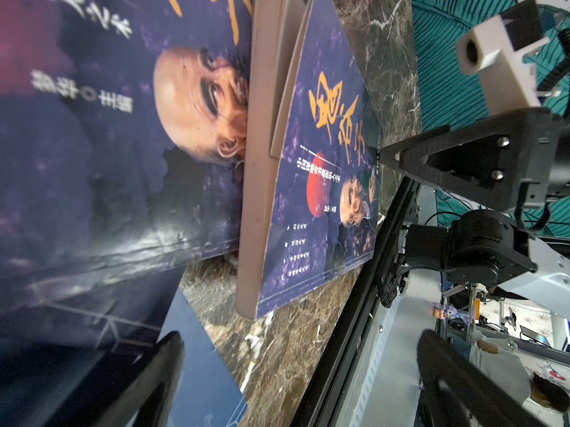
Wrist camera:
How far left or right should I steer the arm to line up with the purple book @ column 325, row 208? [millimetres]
20 millimetres to the right.
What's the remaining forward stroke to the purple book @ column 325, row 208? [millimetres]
82 millimetres.
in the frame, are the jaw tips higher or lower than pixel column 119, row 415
Higher.
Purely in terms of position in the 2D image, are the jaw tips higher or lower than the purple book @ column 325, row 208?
Lower.
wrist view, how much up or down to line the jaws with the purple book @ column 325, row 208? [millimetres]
14 millimetres up.
